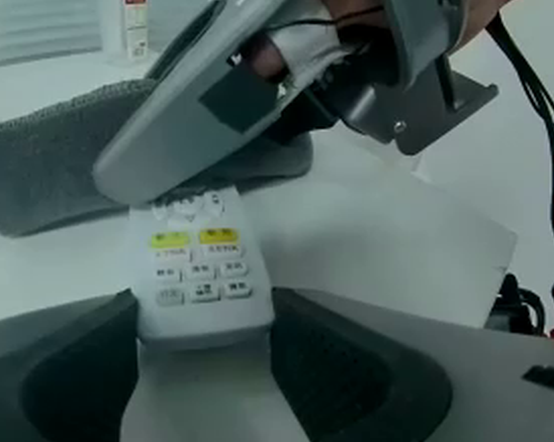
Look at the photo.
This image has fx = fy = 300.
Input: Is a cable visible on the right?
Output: Yes, there is.
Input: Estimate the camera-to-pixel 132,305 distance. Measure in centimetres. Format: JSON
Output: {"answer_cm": 8.8}
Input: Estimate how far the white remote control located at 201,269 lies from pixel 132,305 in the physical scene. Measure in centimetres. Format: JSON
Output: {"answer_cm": 2.6}
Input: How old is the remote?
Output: I can't tell the remote's age from the photo.
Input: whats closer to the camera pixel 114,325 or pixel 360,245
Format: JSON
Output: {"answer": "pixel 114,325"}
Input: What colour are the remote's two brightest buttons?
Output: They are yellow.
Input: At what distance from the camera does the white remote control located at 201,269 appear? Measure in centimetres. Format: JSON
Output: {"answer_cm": 10.4}
